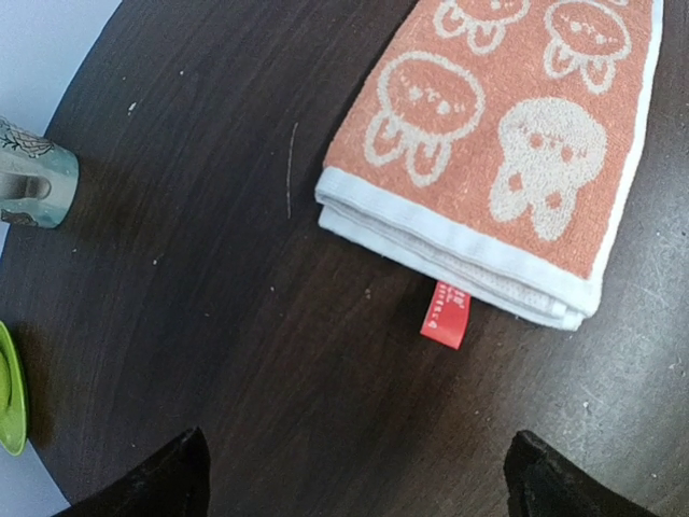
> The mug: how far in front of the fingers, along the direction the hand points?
The mug: 6.1 inches.
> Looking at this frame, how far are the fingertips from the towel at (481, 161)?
approx 4.8 inches
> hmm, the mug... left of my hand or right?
Left.
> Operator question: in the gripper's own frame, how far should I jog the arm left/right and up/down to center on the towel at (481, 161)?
It's 2.0 inches right and 2.7 inches up.
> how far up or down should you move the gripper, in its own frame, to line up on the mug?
Just 2.3 inches up.
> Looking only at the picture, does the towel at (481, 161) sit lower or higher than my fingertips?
The towel at (481, 161) is higher in the picture.
